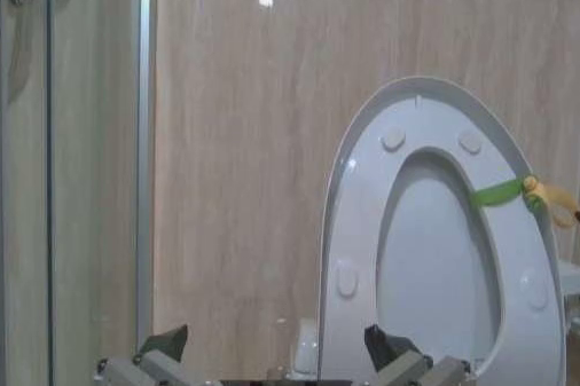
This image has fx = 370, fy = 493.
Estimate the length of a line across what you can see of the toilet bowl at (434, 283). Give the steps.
Actual span ≈ 38.2 cm
Opposite edges: (321, 283), (558, 283)
Span in the image = 558 - 321 = 237 px
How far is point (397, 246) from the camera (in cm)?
68.0
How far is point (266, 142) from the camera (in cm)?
97.4
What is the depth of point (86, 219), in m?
0.722
